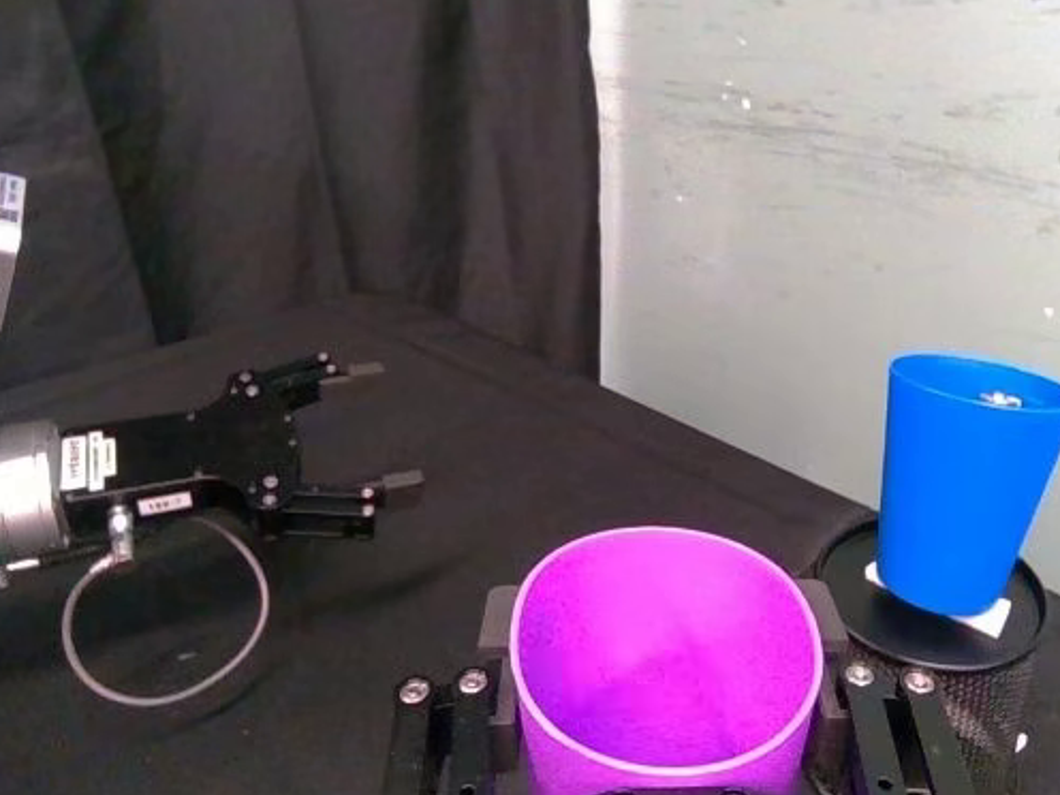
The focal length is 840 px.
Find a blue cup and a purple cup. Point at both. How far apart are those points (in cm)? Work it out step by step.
Blue cup: at (977, 428), depth ≈ 27.0 cm
Purple cup: at (665, 646), depth ≈ 16.7 cm
Gap in the image plane ≈ 11.4 cm
Depth gap = 27.0 - 16.7 = 10.3 cm
Distance = √(gap in the image plane² + depth gap²) = √(11.4² + 10.3²) = 15.4 cm
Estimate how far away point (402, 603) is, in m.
0.460
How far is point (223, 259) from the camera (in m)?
0.809
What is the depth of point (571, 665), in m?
0.163
